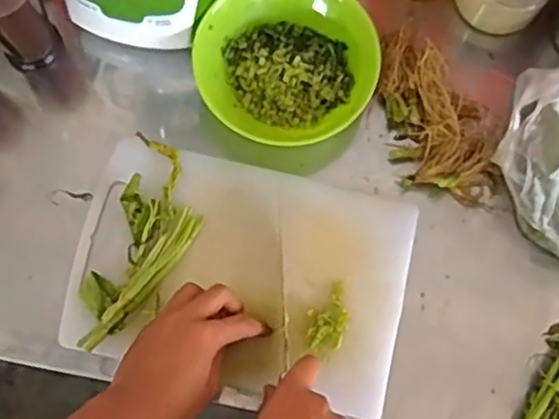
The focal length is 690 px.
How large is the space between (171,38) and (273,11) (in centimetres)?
10.4

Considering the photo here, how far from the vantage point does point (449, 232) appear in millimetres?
676

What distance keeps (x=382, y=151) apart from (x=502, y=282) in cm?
16.7

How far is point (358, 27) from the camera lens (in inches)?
25.06

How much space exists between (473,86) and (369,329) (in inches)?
12.41

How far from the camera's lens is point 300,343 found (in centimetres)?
62.5

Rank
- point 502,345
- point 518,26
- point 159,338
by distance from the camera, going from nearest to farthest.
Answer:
point 159,338
point 502,345
point 518,26

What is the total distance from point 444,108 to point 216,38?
0.228 metres

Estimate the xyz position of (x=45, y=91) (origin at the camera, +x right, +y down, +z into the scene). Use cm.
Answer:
(-25.3, -12.8, 73.9)

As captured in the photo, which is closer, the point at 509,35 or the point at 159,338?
the point at 159,338

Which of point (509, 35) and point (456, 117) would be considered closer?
point (456, 117)

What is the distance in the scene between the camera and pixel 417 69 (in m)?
0.674

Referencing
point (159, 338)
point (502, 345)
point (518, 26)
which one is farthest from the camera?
point (518, 26)

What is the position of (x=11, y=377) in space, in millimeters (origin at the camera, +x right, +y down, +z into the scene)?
(-524, 328, 1332)

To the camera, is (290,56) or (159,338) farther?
(290,56)

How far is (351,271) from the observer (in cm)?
65.6

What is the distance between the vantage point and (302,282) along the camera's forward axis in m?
0.646

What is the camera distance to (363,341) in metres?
0.638

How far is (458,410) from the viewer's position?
2.084 ft

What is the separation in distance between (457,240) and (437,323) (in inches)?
3.27

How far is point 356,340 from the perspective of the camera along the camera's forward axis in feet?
2.093

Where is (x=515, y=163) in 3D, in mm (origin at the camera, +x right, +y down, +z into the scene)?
(196, -38, 587)

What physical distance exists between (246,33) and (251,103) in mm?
73
